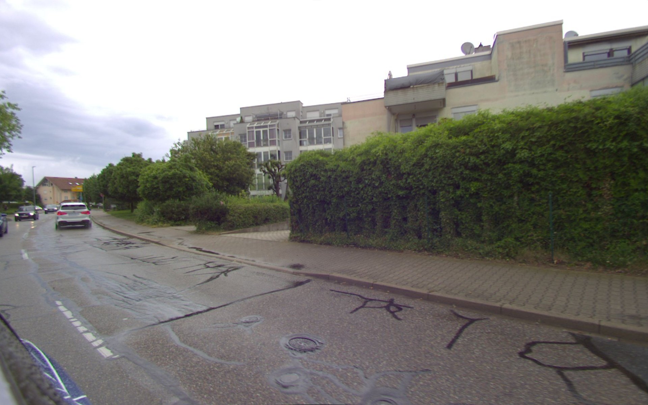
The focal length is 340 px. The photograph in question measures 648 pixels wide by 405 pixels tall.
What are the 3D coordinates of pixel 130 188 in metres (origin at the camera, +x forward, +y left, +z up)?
(26.13, 14.65, 1.00)

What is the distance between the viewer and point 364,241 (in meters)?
9.09

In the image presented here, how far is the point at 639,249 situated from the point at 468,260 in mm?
2693

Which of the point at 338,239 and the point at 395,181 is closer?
the point at 395,181

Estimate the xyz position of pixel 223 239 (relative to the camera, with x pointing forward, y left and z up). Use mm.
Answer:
(12997, 3671, -1417)

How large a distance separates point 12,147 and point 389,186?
4069 centimetres

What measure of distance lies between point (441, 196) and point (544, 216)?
6.75ft

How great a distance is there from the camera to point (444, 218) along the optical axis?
8019 millimetres

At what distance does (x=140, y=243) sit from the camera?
1339cm

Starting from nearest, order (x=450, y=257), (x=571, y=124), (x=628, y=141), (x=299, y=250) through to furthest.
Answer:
1. (x=628, y=141)
2. (x=571, y=124)
3. (x=450, y=257)
4. (x=299, y=250)

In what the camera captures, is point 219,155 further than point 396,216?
Yes

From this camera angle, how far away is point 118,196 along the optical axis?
1269 inches

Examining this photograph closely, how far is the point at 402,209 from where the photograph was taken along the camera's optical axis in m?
8.75

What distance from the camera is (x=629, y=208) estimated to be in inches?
233

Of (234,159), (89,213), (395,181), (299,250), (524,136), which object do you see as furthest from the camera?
(234,159)

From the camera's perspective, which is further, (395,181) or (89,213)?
(89,213)

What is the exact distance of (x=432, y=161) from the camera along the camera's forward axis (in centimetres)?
784

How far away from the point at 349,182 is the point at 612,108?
5745 millimetres

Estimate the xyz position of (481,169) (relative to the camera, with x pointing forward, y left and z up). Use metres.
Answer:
(7.37, -3.55, 0.67)

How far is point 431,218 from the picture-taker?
8214 millimetres

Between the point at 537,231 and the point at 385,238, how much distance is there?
3471 millimetres

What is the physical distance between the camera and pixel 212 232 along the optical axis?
15.1 meters

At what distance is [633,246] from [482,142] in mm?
3109
